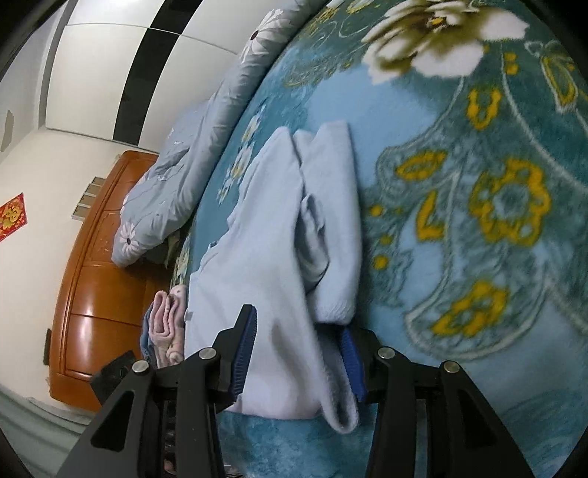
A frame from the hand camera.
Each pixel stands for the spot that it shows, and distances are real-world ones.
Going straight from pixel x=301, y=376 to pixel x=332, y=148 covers 14.6 cm.
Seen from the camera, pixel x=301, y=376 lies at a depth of 11.5 cm.
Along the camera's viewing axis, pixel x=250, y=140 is 38.4 cm out.
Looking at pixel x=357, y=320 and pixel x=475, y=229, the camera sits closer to pixel x=475, y=229.
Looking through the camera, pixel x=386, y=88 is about 12.3 cm away.
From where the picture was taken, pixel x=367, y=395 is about 6.2 cm away.
